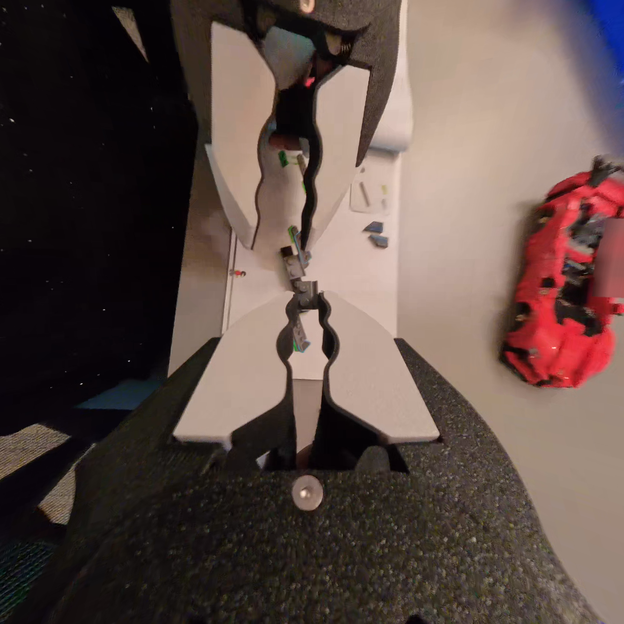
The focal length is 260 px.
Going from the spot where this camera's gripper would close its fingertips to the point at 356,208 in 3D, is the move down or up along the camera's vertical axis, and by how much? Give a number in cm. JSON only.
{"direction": "up", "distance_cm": 7.2}

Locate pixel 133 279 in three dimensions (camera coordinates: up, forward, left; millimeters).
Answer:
(25, 201, 137)

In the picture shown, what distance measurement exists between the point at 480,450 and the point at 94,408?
1.317 ft

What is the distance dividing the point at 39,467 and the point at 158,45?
0.43 meters

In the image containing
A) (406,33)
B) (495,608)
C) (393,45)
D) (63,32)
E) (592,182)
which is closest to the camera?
(495,608)

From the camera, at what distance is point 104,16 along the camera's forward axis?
182 mm

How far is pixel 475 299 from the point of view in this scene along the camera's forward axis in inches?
8.39

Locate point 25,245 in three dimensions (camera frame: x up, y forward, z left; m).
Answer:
(0.039, 0.154, 0.168)

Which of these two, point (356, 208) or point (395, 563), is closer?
point (395, 563)

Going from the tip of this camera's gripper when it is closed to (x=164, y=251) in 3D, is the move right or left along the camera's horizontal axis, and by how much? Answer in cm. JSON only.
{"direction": "left", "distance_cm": 11.3}

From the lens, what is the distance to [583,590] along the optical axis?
0.20 m

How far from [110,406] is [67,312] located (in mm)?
189

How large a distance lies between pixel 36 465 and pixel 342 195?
434 millimetres

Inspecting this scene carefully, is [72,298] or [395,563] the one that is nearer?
[395,563]

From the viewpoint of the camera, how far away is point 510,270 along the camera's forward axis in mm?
222

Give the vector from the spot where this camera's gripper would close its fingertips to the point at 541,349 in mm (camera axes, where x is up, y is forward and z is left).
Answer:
(-36, 46, -168)

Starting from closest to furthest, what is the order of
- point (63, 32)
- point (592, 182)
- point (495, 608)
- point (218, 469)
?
point (495, 608), point (218, 469), point (63, 32), point (592, 182)

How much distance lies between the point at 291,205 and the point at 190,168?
0.08 metres

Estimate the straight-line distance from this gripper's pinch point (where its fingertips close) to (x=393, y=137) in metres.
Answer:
0.15

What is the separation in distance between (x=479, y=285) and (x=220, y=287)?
0.20 m

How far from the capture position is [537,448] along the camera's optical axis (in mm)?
207

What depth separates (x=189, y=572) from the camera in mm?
40

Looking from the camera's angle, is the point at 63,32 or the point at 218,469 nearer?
the point at 218,469

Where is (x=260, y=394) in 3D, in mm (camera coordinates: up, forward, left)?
(-23, 74, 15)

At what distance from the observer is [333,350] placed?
3.81 inches

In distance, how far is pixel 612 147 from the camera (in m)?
0.26

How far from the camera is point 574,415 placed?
0.22m
